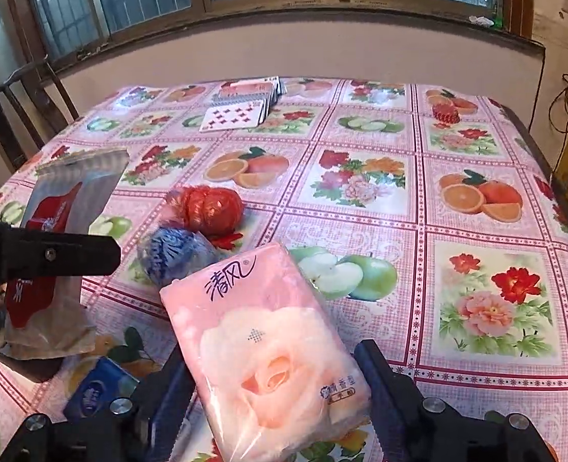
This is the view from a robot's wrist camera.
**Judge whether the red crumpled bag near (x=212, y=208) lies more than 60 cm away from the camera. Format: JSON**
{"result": false}

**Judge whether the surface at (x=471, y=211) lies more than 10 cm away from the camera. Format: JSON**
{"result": true}

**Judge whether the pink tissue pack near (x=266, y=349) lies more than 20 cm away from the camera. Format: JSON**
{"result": false}

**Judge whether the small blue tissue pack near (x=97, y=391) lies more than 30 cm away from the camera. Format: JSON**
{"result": false}

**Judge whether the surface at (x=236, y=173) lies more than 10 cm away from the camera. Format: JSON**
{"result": true}

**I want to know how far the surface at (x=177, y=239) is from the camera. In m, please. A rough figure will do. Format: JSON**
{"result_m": 0.22}

